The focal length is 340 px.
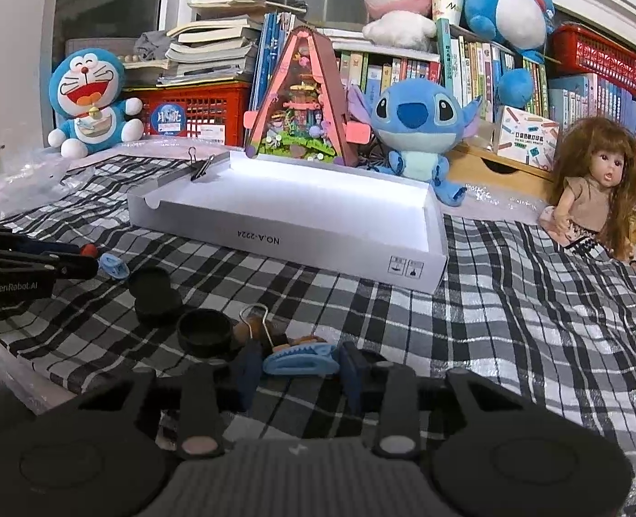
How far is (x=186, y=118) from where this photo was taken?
651 mm

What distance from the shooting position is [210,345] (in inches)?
6.92

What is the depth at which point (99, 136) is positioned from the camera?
58.1 centimetres

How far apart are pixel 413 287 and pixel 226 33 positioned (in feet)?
1.925

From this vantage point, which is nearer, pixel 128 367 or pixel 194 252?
pixel 128 367

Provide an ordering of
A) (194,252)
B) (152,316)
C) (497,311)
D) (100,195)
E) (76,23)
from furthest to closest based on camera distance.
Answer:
(76,23) → (100,195) → (194,252) → (497,311) → (152,316)

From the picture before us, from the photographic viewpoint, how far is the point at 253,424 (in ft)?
0.483

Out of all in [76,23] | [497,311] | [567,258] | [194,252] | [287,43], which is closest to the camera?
[497,311]

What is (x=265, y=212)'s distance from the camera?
36.3cm

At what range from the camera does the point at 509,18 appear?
448 mm

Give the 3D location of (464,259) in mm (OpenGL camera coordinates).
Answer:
(149, 0, -323)

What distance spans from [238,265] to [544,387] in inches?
9.73

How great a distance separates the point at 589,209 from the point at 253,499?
604mm

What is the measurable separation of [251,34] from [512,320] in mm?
644

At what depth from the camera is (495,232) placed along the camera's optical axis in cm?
37.4

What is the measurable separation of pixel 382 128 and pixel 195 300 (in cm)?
40.2

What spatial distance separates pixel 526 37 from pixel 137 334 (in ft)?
2.540

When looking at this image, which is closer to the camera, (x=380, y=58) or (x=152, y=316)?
(x=152, y=316)

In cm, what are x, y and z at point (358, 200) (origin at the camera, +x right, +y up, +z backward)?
(5.1, 7.2, -42.1)

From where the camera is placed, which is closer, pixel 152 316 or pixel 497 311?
pixel 152 316

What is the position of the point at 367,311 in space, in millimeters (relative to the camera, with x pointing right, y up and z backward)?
(34, -37, -234)

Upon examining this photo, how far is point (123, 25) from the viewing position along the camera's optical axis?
2.056 feet

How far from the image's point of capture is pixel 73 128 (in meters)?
0.543
